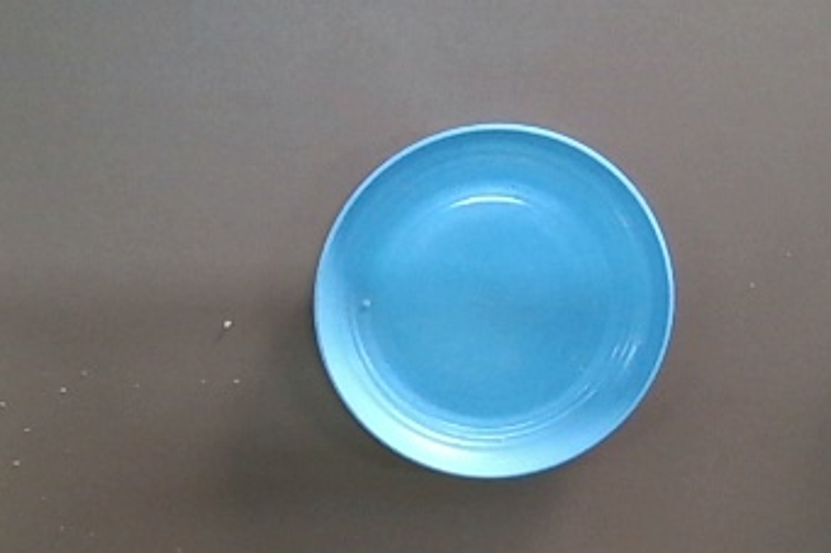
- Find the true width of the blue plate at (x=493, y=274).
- To fit around the blue plate at (x=493, y=274), the fingers should spread 19.7 centimeters.
